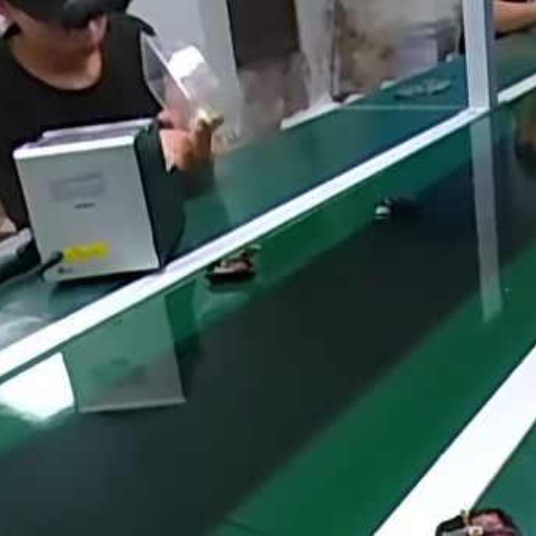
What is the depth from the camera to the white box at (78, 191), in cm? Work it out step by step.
Edge pixels: (88, 125), (88, 277)
True span parallel to the image plane: about 16.3 cm
Apparent span = 277 - 125 = 152 px
Focal length: about 900 px
Depth = focal length * true span / apparent span = 900 * 16.3 / 152 = 96.5 cm
